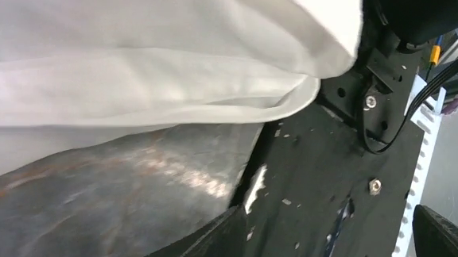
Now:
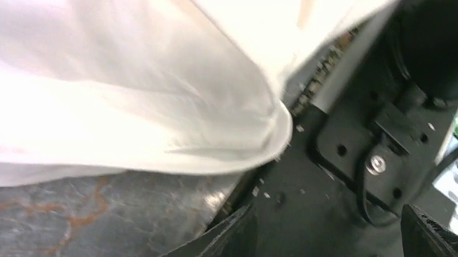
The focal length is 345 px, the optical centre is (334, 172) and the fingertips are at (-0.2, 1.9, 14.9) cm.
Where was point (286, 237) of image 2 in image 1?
[306, 169]
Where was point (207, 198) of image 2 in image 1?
[241, 142]
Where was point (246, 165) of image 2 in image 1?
[269, 117]
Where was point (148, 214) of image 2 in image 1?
[197, 160]
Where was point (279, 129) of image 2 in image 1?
[305, 85]
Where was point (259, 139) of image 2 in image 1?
[286, 90]
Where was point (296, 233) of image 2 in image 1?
[313, 165]
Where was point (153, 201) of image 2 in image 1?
[199, 148]
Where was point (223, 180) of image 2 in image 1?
[252, 126]
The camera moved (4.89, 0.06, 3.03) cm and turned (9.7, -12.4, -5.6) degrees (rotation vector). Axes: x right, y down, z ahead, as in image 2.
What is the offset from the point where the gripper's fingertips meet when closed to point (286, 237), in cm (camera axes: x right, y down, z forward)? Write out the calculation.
Same point in image 1: (306, 169)
Lens distortion: small
With the camera's turn undone = (306, 169) rotated by (-9.7, 12.4, 5.6) degrees = (379, 229)
Disparity in x = 379 − 286 = 93 px
Pixels from centre = 379 − 334 = 45 px
Depth = (focal length × move right − pixels from centre × move ahead) / disparity = (345 × 4.89 − 45 × 3.03) / 93 = (1687.05 − 136.35) / 93 = 1550.7 / 93 = 16.7 cm
Right of the camera = (x − centre x) × depth / focal length = (286 − 334) × 16.7 / 345 = -2.3 cm
Down from the camera = (y − centre y) × depth / focal length = (237 − 172) × 16.7 / 345 = 3.1 cm
Offset = (right, down, depth) − fingertips = (-2.3, 3.1, 16.7) − (-0.2, 1.9, 14.9) = (-2.1, 1.2, 1.8) cm
Between the fingers? no
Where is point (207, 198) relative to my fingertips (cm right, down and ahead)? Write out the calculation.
Same point in image 1: (241, 142)
Lens distortion: small
With the camera's turn undone = (241, 142) rotated by (-9.7, 12.4, 5.6) degrees = (318, 196)
Disparity in x = 318 − 207 = 111 px
Pixels from centre = 318 − 334 = -16 px
Depth = (focal length × move right − pixels from centre × move ahead) / disparity = (345 × 4.89 − (-16) × 3.03) / 111 = (1687.05 − (-48.48)) / 111 = 1735.53 / 111 = 15.6 cm
Right of the camera = (x − centre x) × depth / focal length = (207 − 334) × 15.6 / 345 = -5.7 cm
Down from the camera = (y − centre y) × depth / focal length = (198 − 172) × 15.6 / 345 = 1.2 cm
Offset = (right, down, depth) − fingertips = (-5.7, 1.2, 15.6) − (-0.2, 1.9, 14.9) = (-5.5, -0.7, 0.7) cm
Between the fingers? no
